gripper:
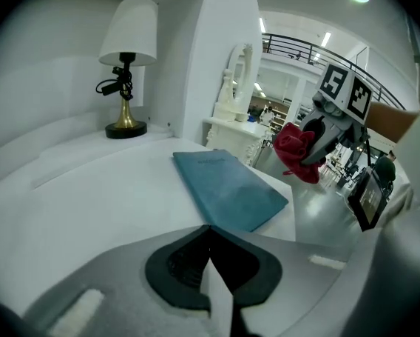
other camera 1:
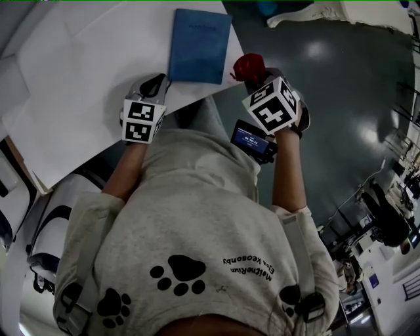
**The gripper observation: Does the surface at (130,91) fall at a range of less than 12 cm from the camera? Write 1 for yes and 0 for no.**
0

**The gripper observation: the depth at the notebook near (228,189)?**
From where the picture was taken, the notebook near (228,189) is about 17.7 cm away.

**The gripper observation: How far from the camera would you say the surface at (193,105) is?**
The range from the camera to the surface at (193,105) is 70.2 cm.

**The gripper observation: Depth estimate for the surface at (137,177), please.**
The estimated depth of the surface at (137,177) from the camera is 16.7 cm.

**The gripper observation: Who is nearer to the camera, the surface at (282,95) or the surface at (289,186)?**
The surface at (282,95) and the surface at (289,186) differ in depth, and the closer of them is the surface at (289,186).

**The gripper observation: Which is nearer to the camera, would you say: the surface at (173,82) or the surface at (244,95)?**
Between the surface at (173,82) and the surface at (244,95), the lens is nearest to the surface at (173,82).

